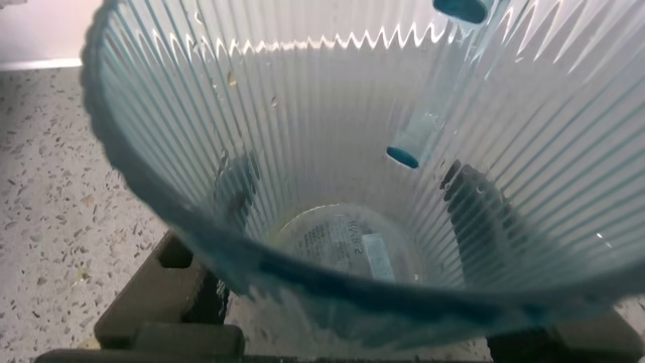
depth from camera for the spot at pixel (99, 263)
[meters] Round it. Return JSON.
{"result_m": 0.14}

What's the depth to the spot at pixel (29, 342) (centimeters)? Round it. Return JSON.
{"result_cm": 13}

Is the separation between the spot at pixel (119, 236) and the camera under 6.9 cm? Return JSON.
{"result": false}

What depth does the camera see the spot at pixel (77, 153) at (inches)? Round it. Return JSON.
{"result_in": 7}

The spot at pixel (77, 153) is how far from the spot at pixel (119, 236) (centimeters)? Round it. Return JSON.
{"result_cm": 6}

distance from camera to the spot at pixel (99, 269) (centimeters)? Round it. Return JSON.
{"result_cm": 14}

